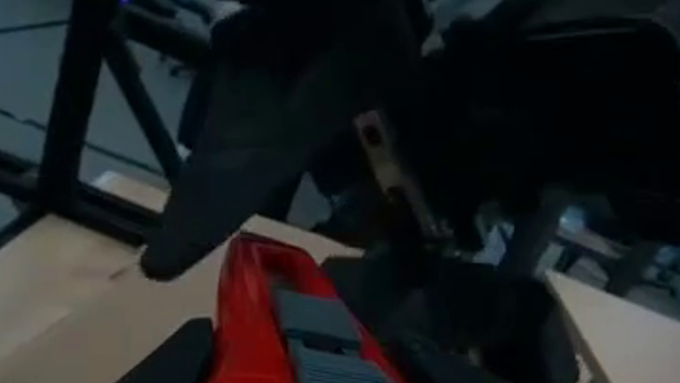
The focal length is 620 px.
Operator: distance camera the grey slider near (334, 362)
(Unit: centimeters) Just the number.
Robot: 8.6
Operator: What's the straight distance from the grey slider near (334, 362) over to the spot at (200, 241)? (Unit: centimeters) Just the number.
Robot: 5.9
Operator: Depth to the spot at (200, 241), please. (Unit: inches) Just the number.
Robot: 5.3
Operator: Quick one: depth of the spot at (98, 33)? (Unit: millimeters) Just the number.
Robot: 645
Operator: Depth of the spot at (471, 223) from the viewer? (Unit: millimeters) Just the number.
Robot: 197
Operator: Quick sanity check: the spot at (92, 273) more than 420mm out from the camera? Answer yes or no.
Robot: yes
